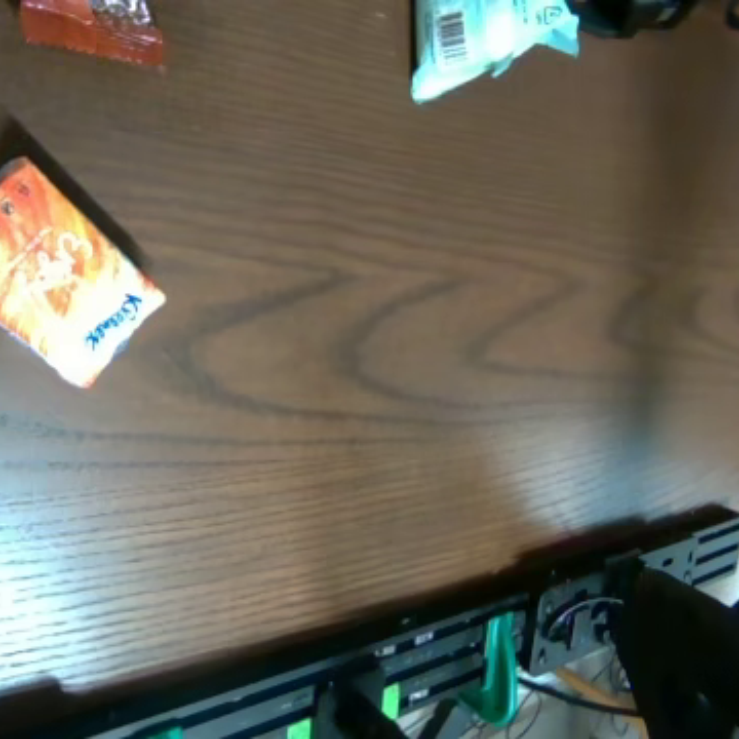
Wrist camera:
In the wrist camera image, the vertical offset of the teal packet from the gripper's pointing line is 0.08 m up.
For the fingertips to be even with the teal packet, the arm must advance 0.30 m.
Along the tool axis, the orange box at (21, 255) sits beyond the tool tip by 0.16 m.
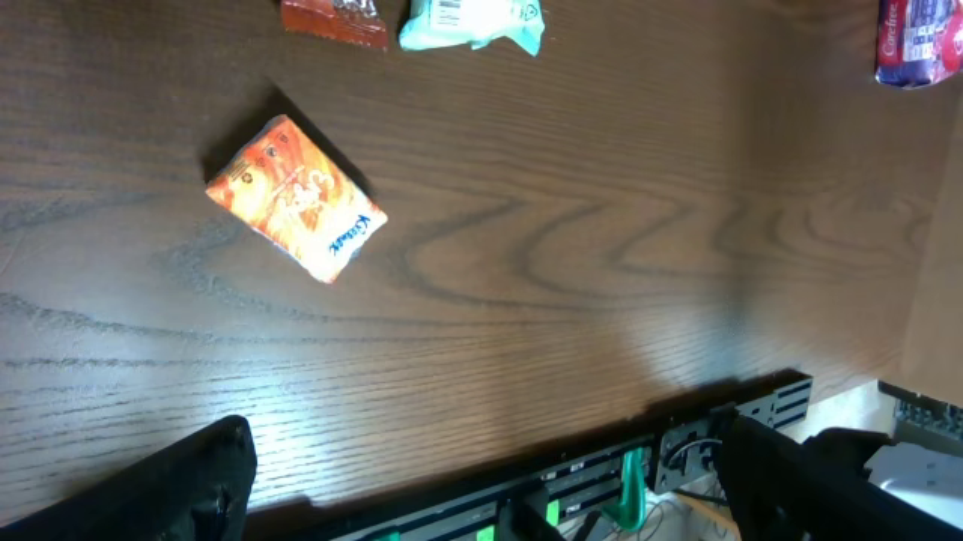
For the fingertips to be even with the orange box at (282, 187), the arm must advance 0.16 m.
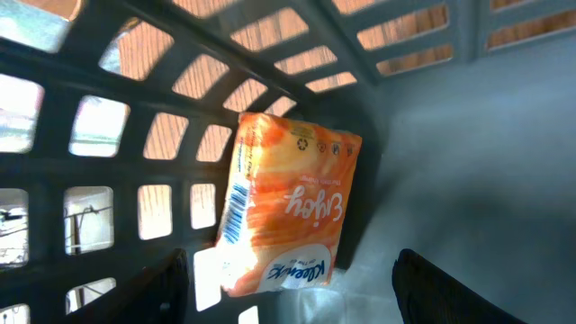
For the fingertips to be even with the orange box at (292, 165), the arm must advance 0.03 m.
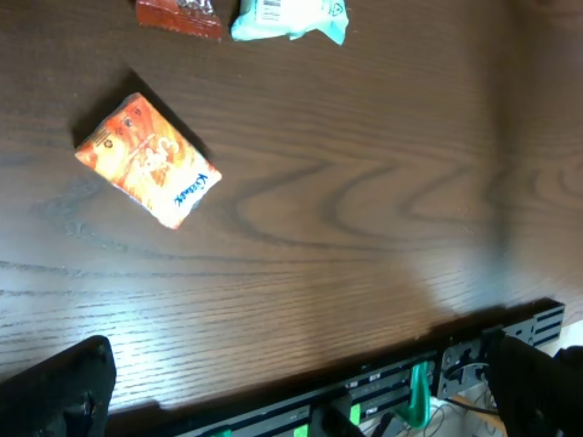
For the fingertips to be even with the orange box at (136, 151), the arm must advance 0.16 m.
